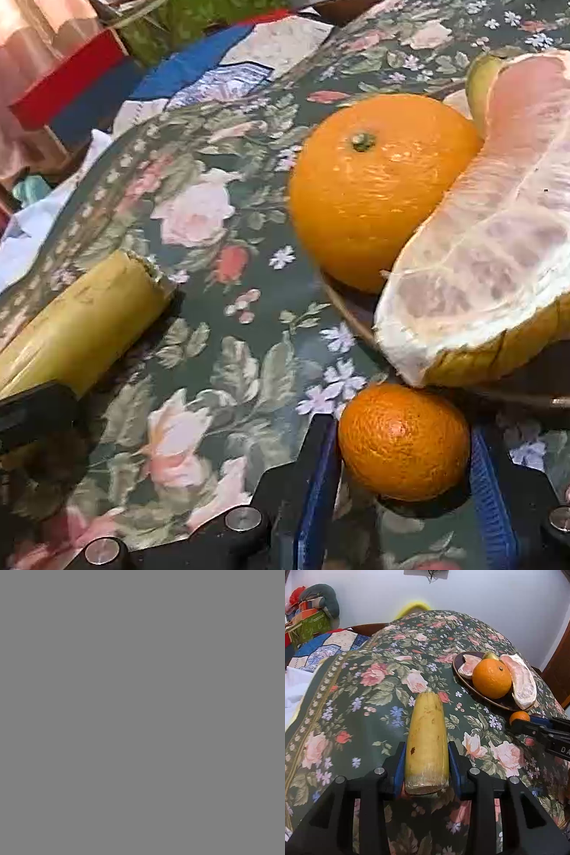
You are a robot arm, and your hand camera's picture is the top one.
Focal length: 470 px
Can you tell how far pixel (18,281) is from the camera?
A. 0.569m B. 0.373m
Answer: B
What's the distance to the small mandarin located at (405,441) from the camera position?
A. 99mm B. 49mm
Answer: A
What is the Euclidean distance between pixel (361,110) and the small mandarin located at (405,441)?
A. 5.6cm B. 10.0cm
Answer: B
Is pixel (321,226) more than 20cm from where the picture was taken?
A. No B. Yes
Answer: A
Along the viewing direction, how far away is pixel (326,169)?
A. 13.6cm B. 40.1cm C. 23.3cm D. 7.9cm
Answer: A
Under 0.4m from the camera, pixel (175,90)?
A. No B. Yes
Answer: A
